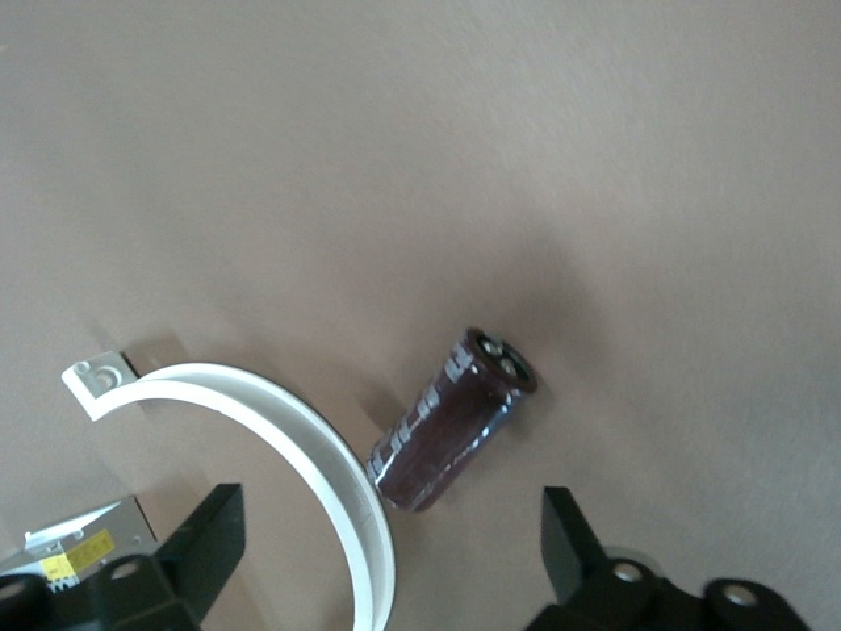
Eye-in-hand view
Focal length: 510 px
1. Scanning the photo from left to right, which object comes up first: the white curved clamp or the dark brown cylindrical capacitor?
The white curved clamp.
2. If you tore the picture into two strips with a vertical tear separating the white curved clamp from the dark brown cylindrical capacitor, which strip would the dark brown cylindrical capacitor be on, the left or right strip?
Right.
